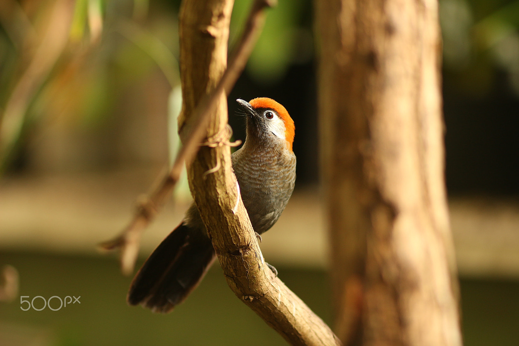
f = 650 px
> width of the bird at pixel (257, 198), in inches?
3.7 inches or so.
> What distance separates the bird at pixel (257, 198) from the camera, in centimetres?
It's roughly 54.2 centimetres from the lens.
